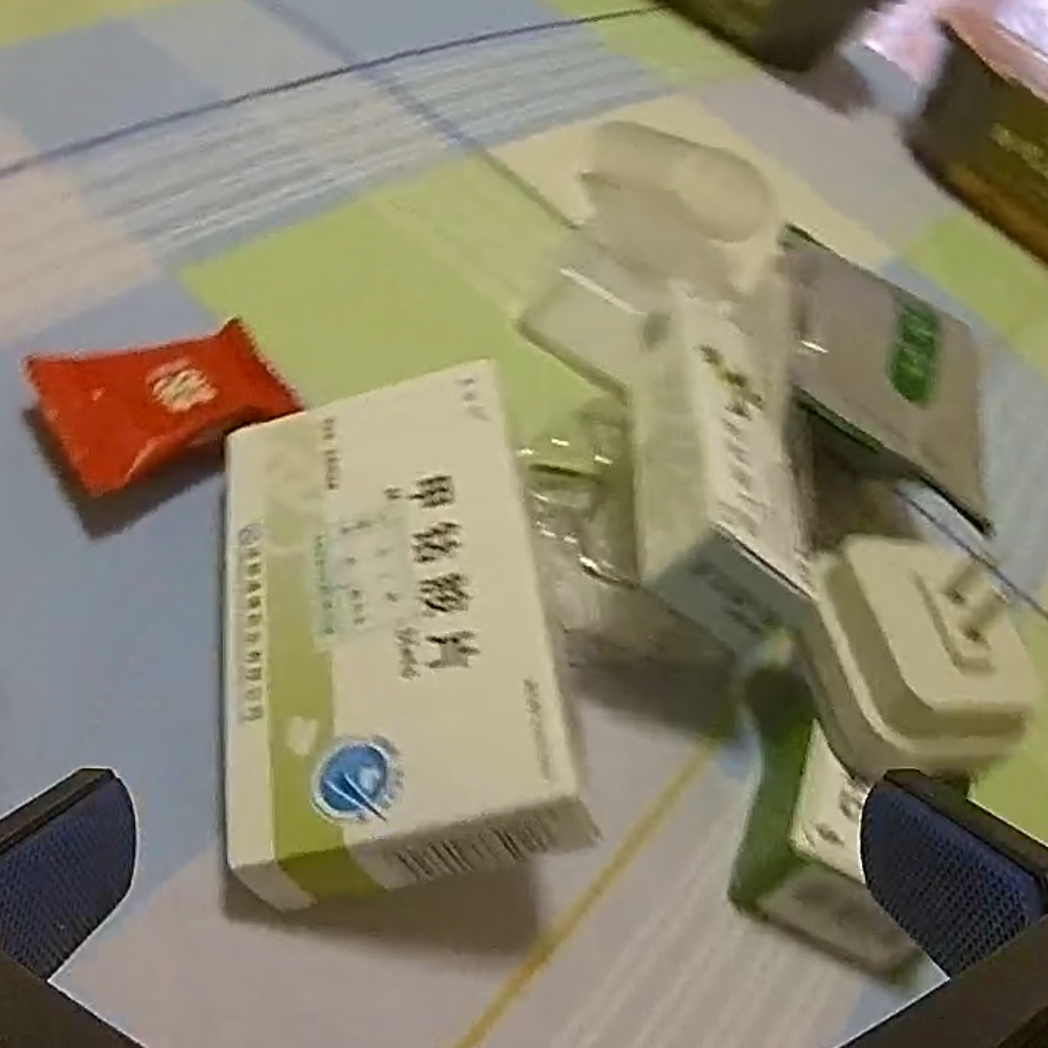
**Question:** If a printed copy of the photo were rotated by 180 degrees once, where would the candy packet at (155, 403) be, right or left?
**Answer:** right

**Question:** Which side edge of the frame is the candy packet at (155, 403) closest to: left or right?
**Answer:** left

